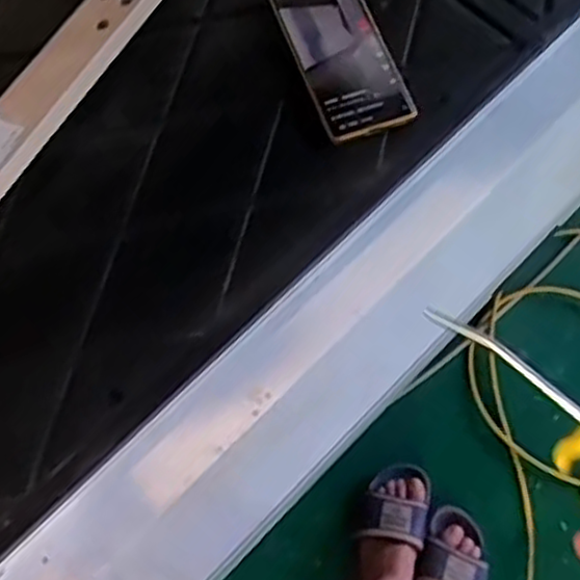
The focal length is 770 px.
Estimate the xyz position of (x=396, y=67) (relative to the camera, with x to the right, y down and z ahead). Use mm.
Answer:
(89, -187, 640)

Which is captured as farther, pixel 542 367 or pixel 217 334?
pixel 542 367

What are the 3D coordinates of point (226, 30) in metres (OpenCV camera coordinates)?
(-0.055, -0.222, 0.648)

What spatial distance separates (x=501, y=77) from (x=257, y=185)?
0.230m

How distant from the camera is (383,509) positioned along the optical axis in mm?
1290

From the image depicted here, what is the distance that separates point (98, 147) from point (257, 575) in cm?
96.3

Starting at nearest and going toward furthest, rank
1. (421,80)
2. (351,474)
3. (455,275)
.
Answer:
(421,80), (455,275), (351,474)

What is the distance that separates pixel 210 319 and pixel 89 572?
0.650 feet

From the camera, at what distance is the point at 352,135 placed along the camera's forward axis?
609 millimetres

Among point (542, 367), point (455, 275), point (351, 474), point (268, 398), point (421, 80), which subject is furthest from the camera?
point (542, 367)

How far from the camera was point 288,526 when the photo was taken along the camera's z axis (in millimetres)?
1349

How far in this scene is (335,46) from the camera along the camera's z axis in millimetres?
633

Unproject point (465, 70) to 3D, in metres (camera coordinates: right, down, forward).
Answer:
(0.149, -0.187, 0.649)

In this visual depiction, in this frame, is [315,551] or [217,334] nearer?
[217,334]

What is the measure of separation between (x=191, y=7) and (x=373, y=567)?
97.6 centimetres

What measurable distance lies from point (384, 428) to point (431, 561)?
0.746ft

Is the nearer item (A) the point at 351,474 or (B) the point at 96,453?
(B) the point at 96,453

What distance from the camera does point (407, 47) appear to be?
0.649 meters

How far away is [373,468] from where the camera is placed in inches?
52.18

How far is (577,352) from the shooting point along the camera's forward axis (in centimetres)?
144.8

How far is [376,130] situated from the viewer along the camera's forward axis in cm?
61.3

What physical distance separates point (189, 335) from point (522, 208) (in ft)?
1.874

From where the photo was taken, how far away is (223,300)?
22.77 inches
